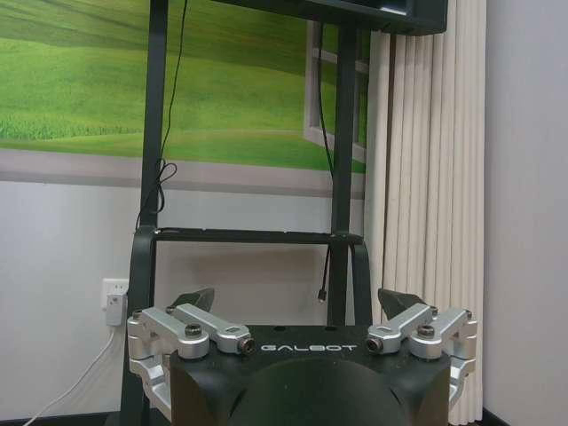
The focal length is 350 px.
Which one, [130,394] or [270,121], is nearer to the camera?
[130,394]

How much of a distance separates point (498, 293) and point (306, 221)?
0.628 metres

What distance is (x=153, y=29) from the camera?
0.865 metres

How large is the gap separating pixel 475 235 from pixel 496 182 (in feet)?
0.589

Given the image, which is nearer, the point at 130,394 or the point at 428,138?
the point at 130,394

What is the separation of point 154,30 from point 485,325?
1.266 m

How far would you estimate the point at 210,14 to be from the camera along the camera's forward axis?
1.028 metres

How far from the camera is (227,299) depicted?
1047 mm

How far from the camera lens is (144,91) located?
0.990 m

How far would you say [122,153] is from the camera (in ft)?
3.210

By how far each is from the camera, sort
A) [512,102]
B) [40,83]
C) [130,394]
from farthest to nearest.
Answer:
[512,102] > [40,83] > [130,394]

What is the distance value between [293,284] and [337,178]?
357 mm

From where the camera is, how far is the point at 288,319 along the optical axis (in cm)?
108.6

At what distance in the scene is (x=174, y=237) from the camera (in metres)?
0.737

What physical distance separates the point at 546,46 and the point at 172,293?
4.078ft

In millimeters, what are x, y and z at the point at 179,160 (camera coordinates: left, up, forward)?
(290, 160, 1017)

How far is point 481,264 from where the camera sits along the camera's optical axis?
1070 millimetres

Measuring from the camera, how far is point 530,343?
3.135ft

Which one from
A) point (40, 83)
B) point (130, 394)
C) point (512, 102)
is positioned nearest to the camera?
point (130, 394)

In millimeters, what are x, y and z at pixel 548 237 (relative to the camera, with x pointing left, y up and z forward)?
(-717, -61, 915)

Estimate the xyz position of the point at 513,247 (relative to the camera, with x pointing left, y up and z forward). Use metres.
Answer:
(-0.689, -0.096, 1.012)

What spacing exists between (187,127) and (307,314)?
68.2cm
